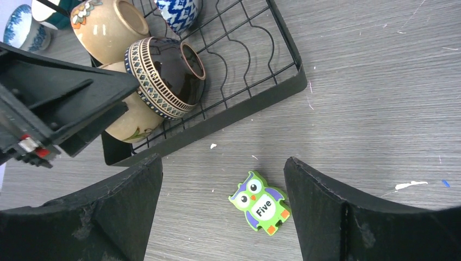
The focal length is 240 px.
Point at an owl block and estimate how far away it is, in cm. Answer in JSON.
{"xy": [258, 198], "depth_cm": 28.2}
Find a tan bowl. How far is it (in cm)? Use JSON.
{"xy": [109, 24], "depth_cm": 32.2}
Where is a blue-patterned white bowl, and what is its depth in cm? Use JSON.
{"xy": [181, 19], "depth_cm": 32.0}
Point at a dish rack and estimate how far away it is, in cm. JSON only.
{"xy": [248, 54], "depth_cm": 31.3}
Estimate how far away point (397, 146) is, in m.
0.247
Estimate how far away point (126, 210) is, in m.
0.097
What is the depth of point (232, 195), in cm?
30.1
